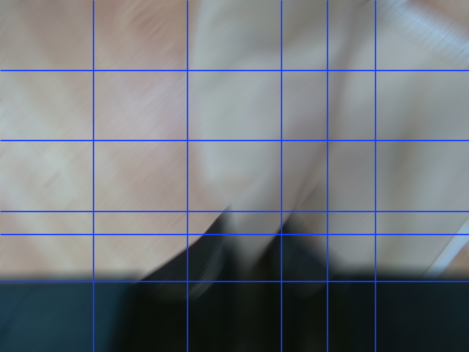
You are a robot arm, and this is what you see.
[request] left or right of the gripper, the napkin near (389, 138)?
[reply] Right.
